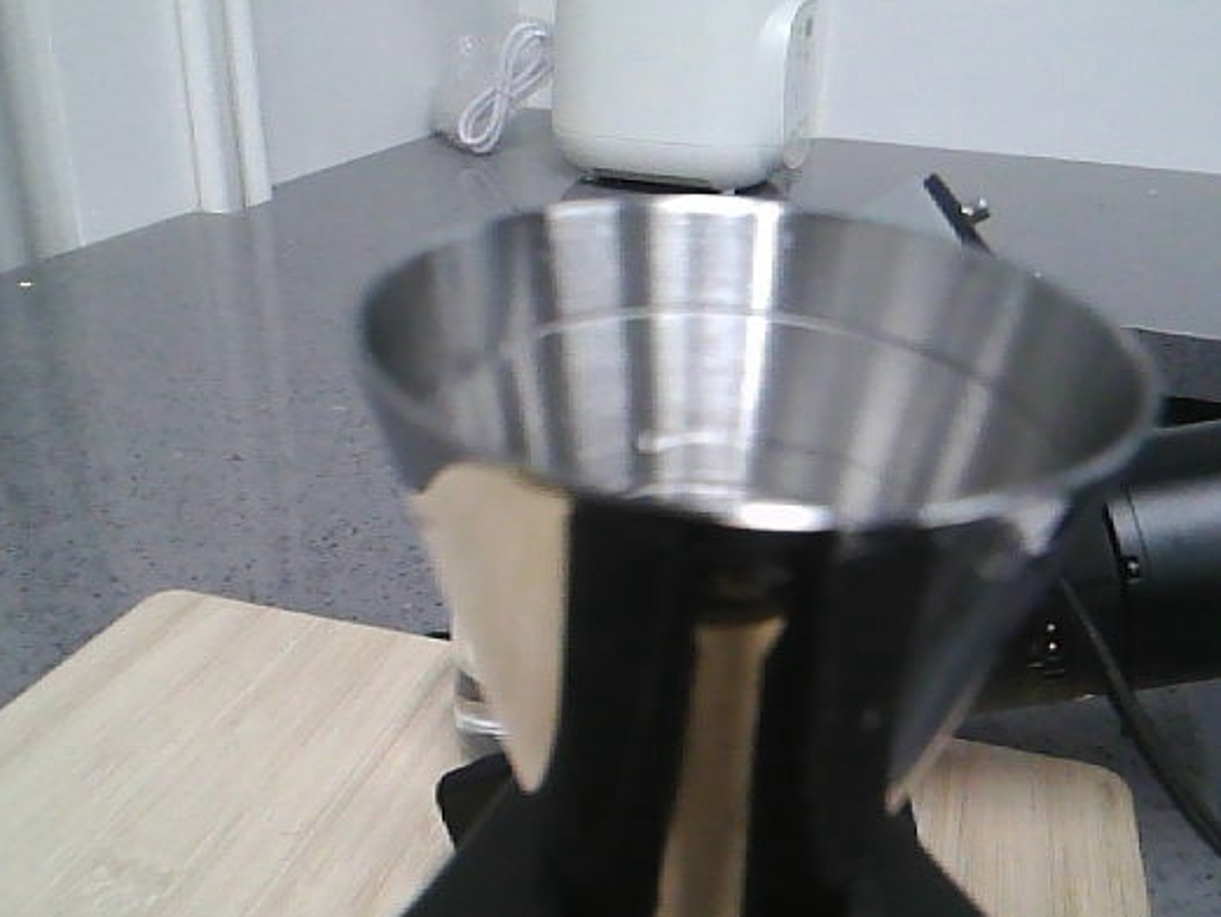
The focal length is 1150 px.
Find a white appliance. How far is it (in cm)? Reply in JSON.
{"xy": [681, 54], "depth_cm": 91.0}
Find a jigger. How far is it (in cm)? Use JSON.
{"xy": [749, 464], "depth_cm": 11.8}
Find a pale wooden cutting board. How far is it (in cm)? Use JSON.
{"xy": [192, 819], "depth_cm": 25.9}
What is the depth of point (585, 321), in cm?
11.1
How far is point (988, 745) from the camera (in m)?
0.30
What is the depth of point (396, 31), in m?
1.03
